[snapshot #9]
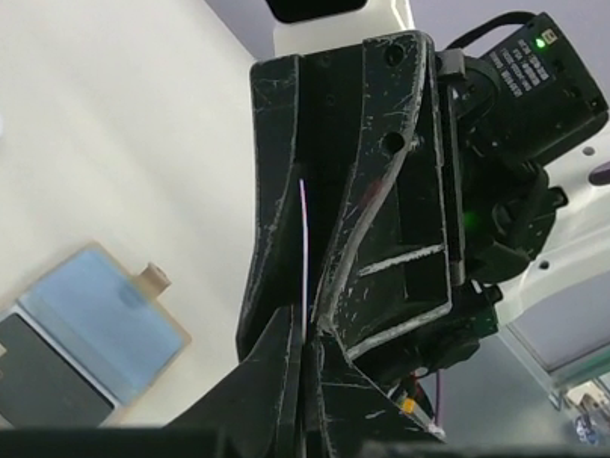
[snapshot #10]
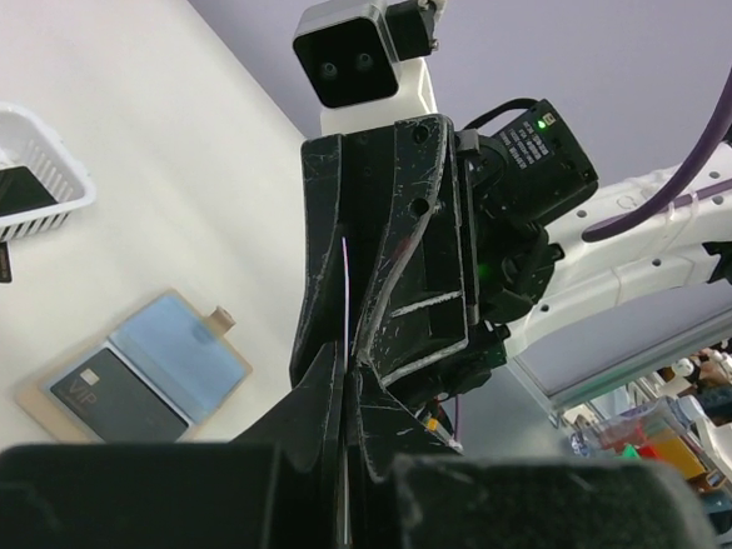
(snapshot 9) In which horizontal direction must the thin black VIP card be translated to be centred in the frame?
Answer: right
